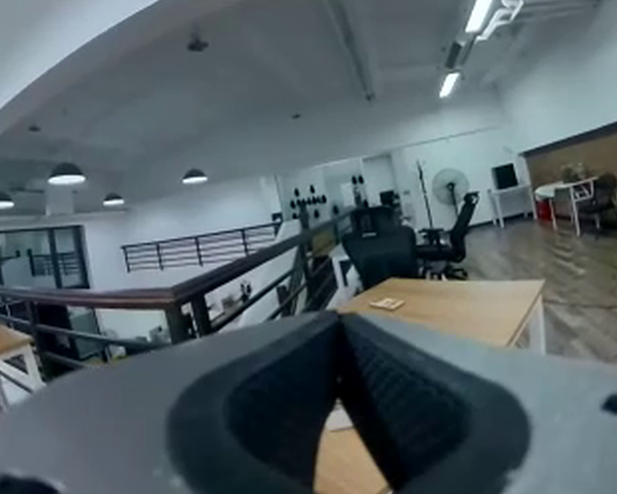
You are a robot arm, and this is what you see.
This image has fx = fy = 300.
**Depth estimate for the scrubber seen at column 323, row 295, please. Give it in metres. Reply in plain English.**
I don't see the scrubber anywhere in the frame.

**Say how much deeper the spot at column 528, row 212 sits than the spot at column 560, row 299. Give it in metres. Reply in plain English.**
By about 2.57 m.

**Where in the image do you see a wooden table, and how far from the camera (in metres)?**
column 460, row 307, 1.05 m

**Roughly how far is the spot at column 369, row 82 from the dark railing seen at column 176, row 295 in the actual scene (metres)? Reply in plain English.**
It's about 4.65 m.

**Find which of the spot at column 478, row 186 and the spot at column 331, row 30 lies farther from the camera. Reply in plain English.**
The more distant is the spot at column 478, row 186.

